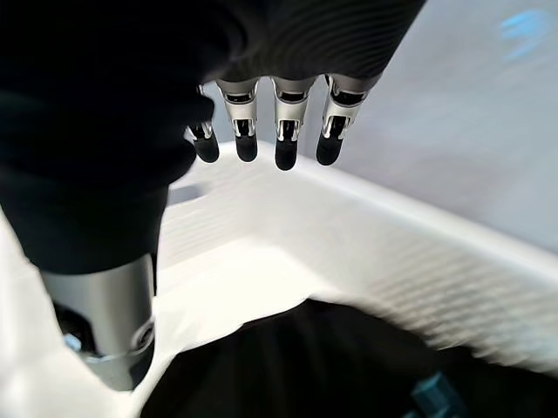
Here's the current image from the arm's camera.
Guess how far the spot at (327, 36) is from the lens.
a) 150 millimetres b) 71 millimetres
b
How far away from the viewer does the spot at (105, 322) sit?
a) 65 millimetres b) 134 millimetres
a
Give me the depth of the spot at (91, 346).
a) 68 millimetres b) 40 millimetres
a
